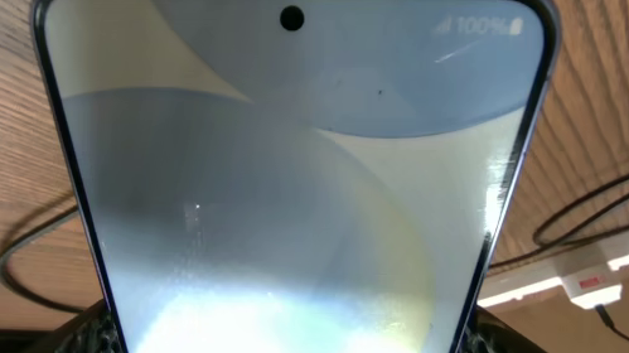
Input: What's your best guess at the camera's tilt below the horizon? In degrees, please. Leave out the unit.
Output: 30
